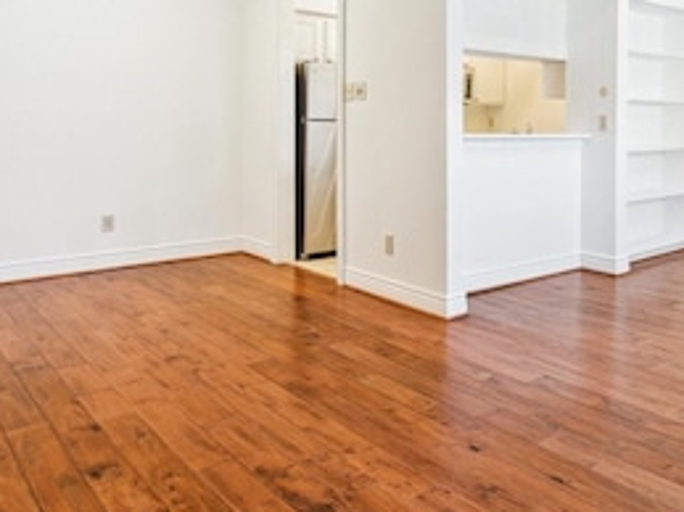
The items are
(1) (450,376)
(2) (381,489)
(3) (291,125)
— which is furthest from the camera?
(3) (291,125)

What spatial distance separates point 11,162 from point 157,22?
54.0 inches

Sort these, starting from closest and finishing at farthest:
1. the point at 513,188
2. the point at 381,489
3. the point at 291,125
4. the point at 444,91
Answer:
the point at 381,489 < the point at 444,91 < the point at 513,188 < the point at 291,125

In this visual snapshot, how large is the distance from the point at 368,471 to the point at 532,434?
1.89 ft

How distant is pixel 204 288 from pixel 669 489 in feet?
11.8

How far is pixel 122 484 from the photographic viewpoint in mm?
2533

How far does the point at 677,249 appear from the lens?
5470 mm

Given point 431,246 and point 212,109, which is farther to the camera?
point 212,109

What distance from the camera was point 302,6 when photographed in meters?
5.98

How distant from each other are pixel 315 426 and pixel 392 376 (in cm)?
53

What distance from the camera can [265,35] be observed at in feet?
18.8

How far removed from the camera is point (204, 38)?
234 inches

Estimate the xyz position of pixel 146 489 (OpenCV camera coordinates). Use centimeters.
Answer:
(-52, 66, 248)

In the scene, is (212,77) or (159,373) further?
(212,77)

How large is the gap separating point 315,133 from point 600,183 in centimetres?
231

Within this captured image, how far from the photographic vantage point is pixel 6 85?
211 inches

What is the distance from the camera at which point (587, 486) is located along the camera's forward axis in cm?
214

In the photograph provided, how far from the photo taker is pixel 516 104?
20.1ft

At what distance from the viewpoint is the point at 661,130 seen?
5.35 m

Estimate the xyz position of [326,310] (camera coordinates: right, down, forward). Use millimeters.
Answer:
(-44, 291, 4407)

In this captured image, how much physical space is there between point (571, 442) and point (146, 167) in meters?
4.31

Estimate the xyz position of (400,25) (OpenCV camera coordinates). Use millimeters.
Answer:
(341, -1367, 4120)

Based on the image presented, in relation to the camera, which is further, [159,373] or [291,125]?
[291,125]
